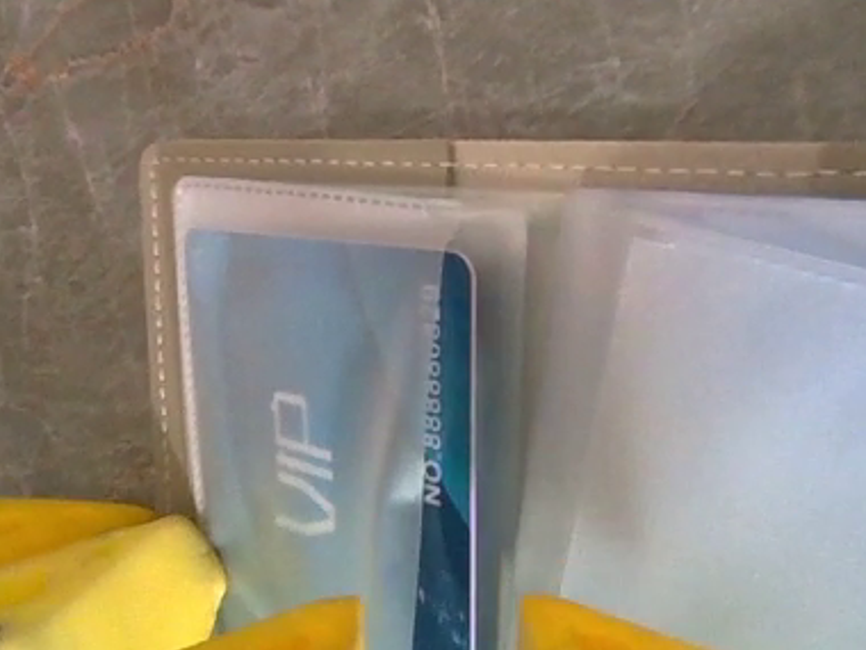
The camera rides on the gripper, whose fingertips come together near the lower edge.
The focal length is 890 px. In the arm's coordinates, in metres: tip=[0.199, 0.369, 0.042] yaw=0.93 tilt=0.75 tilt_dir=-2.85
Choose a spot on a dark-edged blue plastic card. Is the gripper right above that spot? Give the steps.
Dark-edged blue plastic card: pixel (450, 518)
Going straight down, the gripper lands at: (545, 585)
Offset right in the image ≈ -0.011 m
Offset up in the image ≈ 0.008 m
Image right, in the arm's axes = (cos(yaw), sin(yaw)) = (cos(0.93), sin(0.93)) = (0.598, 0.802)
Image up, in the arm's axes = (-sin(yaw), cos(yaw)) = (-0.802, 0.598)
Move = offset right · image right + offset up · image up = -0.011 · (0.598, 0.802) + 0.008 · (-0.802, 0.598) = (-0.013, -0.004) m
Goal = tip + move = (0.199, 0.369) + (-0.013, -0.004) = (0.186, 0.365) m
Distance to move = √((-0.013)² + (-0.004)²) = 0.014 m
Lined up (within 0.02 m)? 0.014 < 0.02, so yes
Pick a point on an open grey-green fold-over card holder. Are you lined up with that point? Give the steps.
Open grey-green fold-over card holder: pixel (297, 158)
Going straight down, the gripper lands at: (545, 585)
Offset right in the image ≈ -0.043 m
Offset up in the image ≈ 0.056 m
Image right, in the arm's axes = (cos(yaw), sin(yaw)) = (cos(0.93), sin(0.93)) = (0.598, 0.802)
Image up, in the arm's axes = (-sin(yaw), cos(yaw)) = (-0.802, 0.598)
Move = offset right · image right + offset up · image up = -0.043 · (0.598, 0.802) + 0.056 · (-0.802, 0.598) = (-0.071, -0.001) m
Goal = tip + move = (0.199, 0.369) + (-0.071, -0.001) = (0.128, 0.368) m
Distance to move = √((-0.071)² + (-0.001)²) = 0.071 m
Lined up (within 0.02 m)? 0.071 ≥ 0.02, so no
